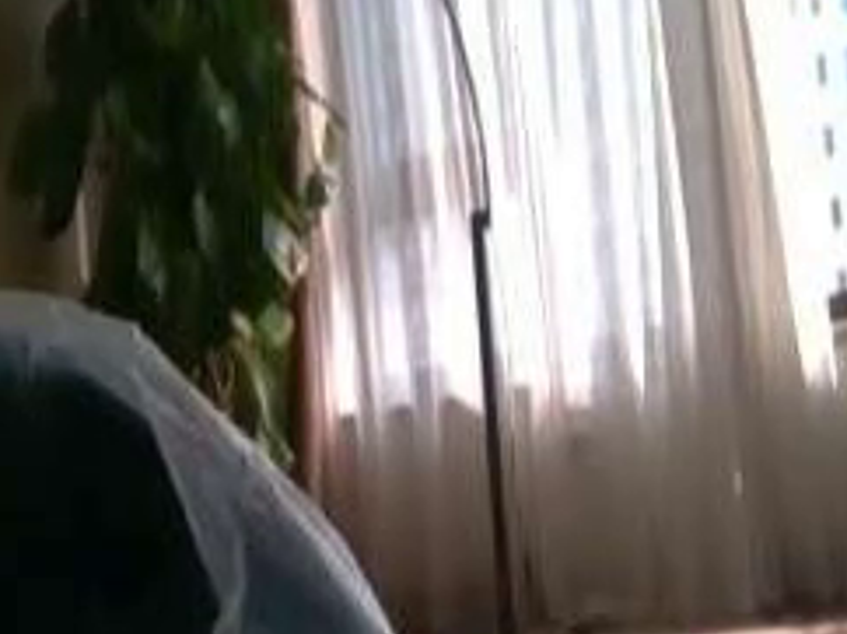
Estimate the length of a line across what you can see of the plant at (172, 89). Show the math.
True size ~ 61.7 cm
Edges: (15, 150), (286, 46)
Size in pixels = sqrt((286 - 15)**2 + (150 - 46)**2) = 290 px
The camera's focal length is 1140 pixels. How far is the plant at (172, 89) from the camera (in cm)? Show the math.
Distance from the camera = focal length * true size / size in pixels = 1140 * 61.7 / 290 = 242.5 cm
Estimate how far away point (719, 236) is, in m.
2.625
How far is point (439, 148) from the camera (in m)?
2.996
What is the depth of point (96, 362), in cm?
21.5
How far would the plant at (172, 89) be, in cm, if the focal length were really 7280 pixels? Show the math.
Distance from the camera = focal length * true size / size in pixels = 7280 * 61.7 / 290 = 1548.9 cm
